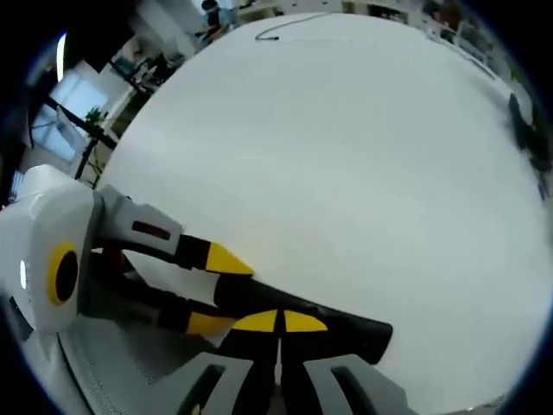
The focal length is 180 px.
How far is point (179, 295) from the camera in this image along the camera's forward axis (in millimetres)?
174

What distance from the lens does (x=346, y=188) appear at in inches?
6.10

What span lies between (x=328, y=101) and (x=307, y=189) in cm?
13.2

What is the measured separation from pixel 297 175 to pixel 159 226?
129mm

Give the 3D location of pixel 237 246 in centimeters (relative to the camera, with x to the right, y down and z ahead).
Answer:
(-3.8, 2.3, 17.0)

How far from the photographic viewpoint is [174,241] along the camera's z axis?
107 millimetres

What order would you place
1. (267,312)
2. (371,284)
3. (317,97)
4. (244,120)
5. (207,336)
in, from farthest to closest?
(244,120) > (317,97) > (207,336) > (371,284) > (267,312)

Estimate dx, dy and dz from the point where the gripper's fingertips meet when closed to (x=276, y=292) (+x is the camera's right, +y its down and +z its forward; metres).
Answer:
(-0.012, 0.000, 0.008)

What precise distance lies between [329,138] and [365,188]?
0.219 ft

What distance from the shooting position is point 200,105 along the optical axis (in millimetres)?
278

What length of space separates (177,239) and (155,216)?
2.1cm

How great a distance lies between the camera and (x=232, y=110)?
23.7 centimetres

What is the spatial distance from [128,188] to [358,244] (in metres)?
0.41

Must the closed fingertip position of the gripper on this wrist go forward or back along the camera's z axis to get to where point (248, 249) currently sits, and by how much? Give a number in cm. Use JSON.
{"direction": "forward", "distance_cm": 3.9}

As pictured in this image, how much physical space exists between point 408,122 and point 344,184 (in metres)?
0.13

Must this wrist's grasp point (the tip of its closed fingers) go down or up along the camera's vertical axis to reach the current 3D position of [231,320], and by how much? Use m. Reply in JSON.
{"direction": "down", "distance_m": 0.030}

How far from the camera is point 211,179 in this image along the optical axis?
0.20 metres

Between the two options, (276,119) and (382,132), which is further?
(276,119)

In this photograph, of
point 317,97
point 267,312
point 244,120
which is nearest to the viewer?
point 267,312

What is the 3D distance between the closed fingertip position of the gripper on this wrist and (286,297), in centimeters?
0.7

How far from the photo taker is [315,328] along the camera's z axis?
0.258ft

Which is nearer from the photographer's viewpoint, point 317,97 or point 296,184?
point 296,184

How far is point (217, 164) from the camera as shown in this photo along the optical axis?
20.9 cm

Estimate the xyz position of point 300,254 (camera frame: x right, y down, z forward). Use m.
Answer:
(0.019, 0.027, 0.151)

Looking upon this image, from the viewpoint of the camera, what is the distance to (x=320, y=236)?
0.15 meters

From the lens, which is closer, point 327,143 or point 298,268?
point 298,268

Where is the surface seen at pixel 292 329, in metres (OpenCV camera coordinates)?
(0.007, 0.052, 0.078)
